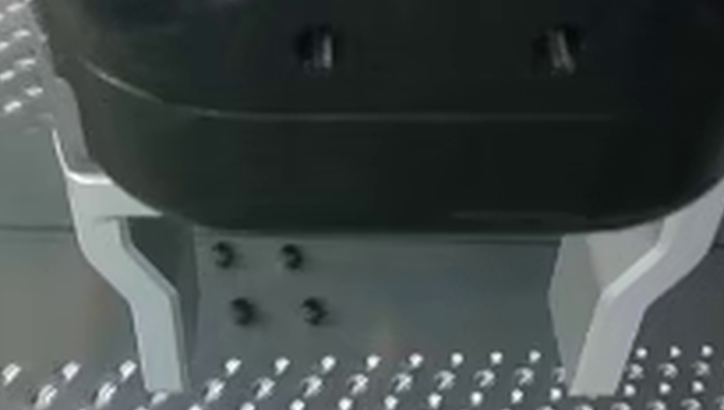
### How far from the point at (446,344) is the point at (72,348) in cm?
15.5

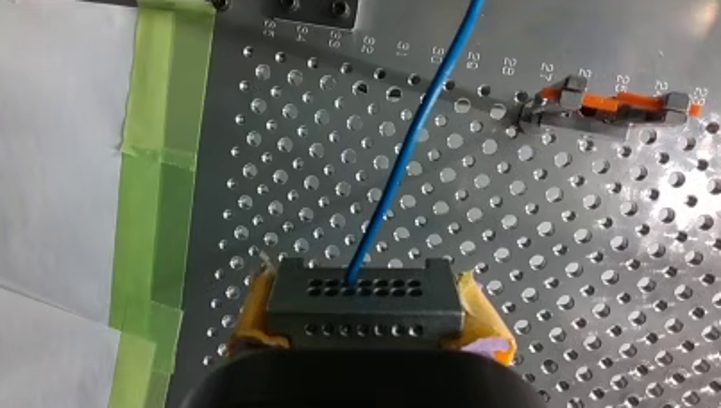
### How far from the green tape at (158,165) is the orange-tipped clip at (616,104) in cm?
27.9

